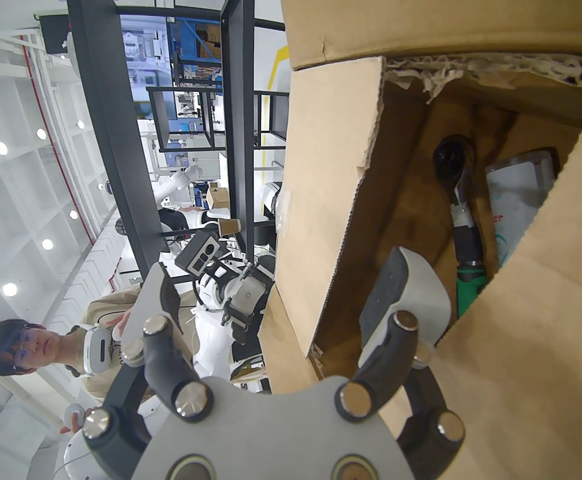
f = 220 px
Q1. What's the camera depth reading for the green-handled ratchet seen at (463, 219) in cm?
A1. 18.7 centimetres from the camera.

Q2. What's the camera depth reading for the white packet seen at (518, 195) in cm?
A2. 14.2 centimetres from the camera.

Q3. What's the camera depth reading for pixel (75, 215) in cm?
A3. 418.6 centimetres from the camera.

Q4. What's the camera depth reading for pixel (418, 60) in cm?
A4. 7.7 centimetres from the camera.

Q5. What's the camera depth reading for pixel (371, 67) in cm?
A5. 9.1 centimetres from the camera.

